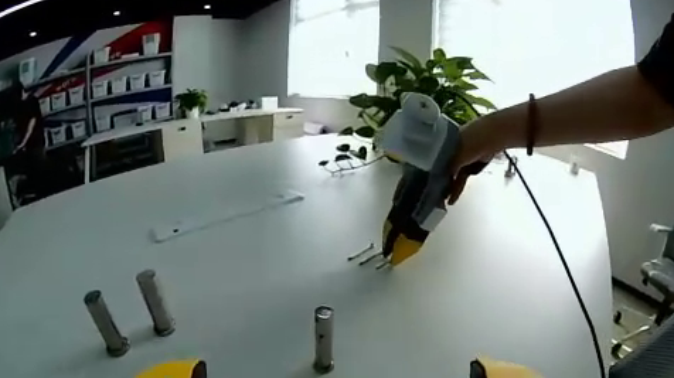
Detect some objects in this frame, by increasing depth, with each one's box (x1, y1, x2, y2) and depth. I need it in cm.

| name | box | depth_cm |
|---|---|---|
| metal cylinder | [313, 306, 334, 374] | 20.4 |
| metal cylinder | [84, 290, 129, 357] | 21.3 |
| metal cylinder | [136, 269, 176, 336] | 24.5 |
| white desk | [82, 108, 303, 184] | 250.6 |
| green potted plant | [174, 89, 208, 119] | 285.0 |
| white storage bin | [110, 76, 127, 95] | 354.4 |
| white storage bin | [142, 33, 160, 55] | 362.5 |
| white storage bin | [129, 72, 146, 91] | 373.6 |
| white storage bin | [149, 69, 166, 88] | 395.6 |

